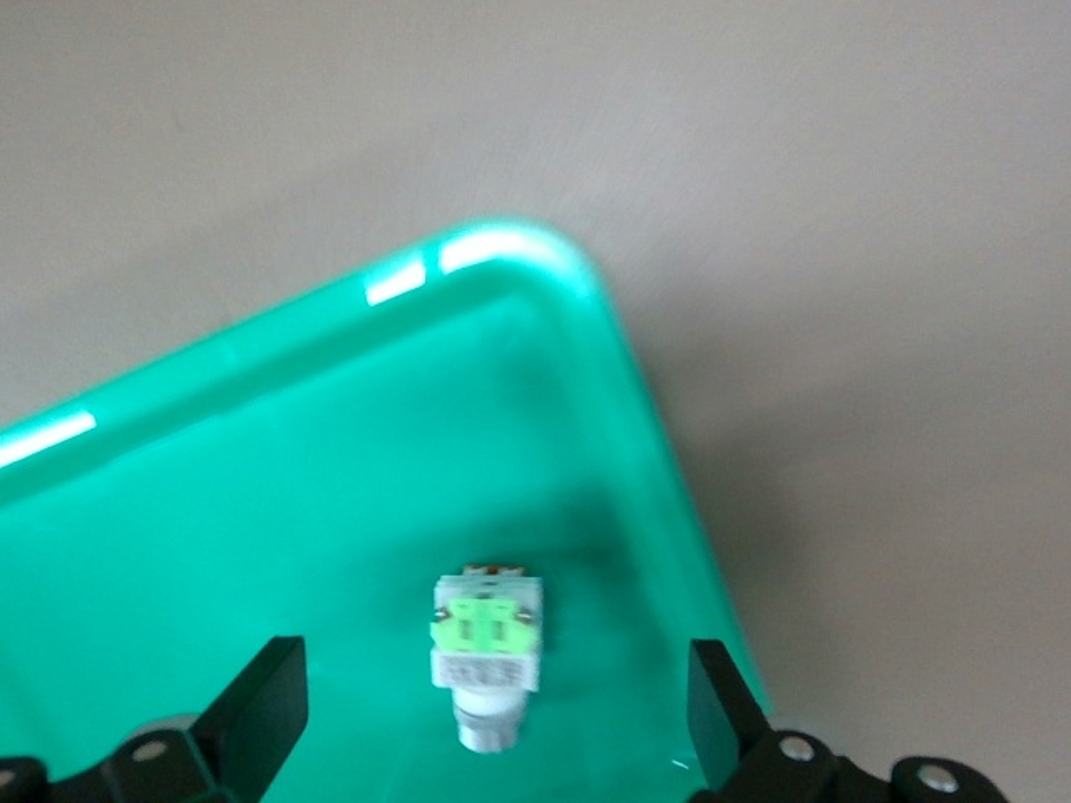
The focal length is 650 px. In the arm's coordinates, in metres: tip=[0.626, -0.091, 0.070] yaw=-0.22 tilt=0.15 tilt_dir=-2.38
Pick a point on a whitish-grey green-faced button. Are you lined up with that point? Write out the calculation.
Whitish-grey green-faced button: at (489, 644)
Going straight down, the gripper lands at: (533, 521)
Gap right in the image ≈ -0.014 m
Gap up in the image ≈ -0.035 m
Image right, in the arm's axes = (cos(yaw), sin(yaw)) = (cos(-0.22), sin(-0.22)) = (0.976, -0.218)
Image up, in the arm's axes = (-sin(yaw), cos(yaw)) = (0.218, 0.976)
Move = gap right · image right + gap up · image up = -0.014 · (0.976, -0.218) + (-0.035) · (0.218, 0.976) = (-0.021, -0.031) m
Goal = tip + move = (0.626, -0.091) + (-0.021, -0.031) = (0.605, -0.122) m
Length of the move = √((-0.021)² + (-0.031)²) = 0.037 m
Lined up (within 0.02 m)? 0.037 ≥ 0.02, so no
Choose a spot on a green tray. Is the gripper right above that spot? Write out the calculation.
Green tray: at (253, 485)
Going straight down, the gripper lands at: (533, 521)
Gap right in the image ≈ -0.110 m
Gap up in the image ≈ 0.013 m
Image right, in the arm's axes = (cos(yaw), sin(yaw)) = (cos(-0.22), sin(-0.22)) = (0.976, -0.218)
Image up, in the arm's axes = (-sin(yaw), cos(yaw)) = (0.218, 0.976)
Move = gap right · image right + gap up · image up = -0.110 · (0.976, -0.218) + 0.013 · (0.218, 0.976) = (-0.105, 0.037) m
Goal = tip + move = (0.626, -0.091) + (-0.105, 0.037) = (0.521, -0.054) m
Length of the move = √((-0.105)² + 0.037²) = 0.111 m
Lined up (within 0.02 m)? 0.111 ≥ 0.02, so no
